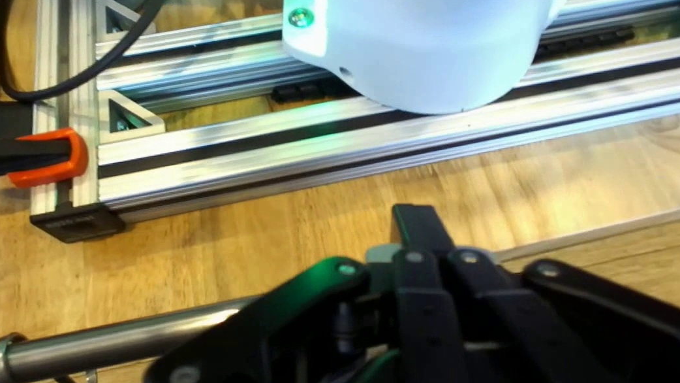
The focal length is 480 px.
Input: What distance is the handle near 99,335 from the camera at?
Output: Estimated at 7.2 inches.
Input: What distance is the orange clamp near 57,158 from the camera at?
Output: Estimated at 10.1 inches.
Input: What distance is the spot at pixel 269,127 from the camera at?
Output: Estimated at 11.0 inches.
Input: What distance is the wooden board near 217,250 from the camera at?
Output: Estimated at 11.3 inches.
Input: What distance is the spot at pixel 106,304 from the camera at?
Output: Estimated at 10.7 inches.
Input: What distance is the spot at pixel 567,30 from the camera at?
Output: Estimated at 13.6 inches.
